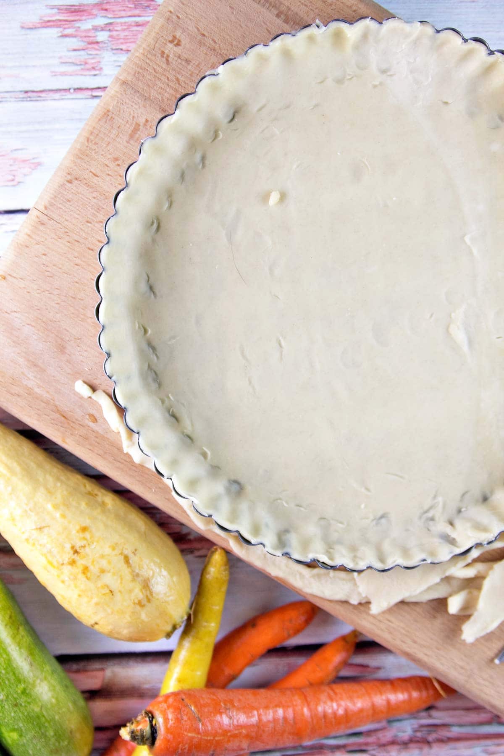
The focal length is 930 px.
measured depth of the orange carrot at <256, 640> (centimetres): 47
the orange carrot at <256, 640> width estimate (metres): 0.02
